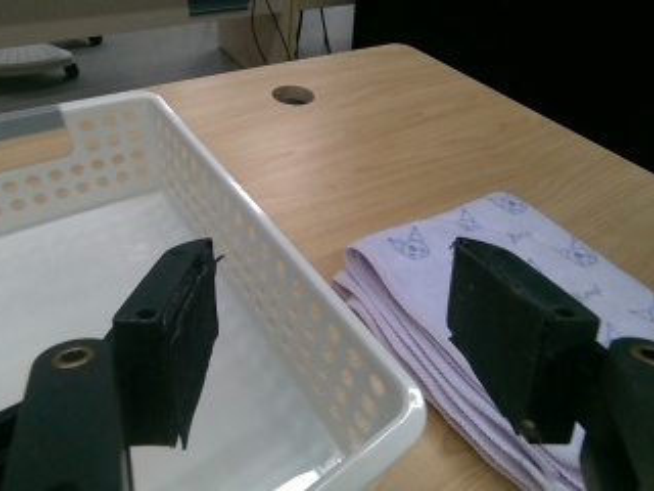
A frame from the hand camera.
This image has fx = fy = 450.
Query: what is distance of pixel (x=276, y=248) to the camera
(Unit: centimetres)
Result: About 22.1 cm.
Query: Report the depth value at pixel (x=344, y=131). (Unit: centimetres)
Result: 46.6 cm or so.
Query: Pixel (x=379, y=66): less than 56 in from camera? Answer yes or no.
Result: yes
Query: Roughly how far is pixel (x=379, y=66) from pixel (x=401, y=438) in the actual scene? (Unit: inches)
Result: Best guess: 21.4 in.
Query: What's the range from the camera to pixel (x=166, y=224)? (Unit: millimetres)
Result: Around 331 mm.
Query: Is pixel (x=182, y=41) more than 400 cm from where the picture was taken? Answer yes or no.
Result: no
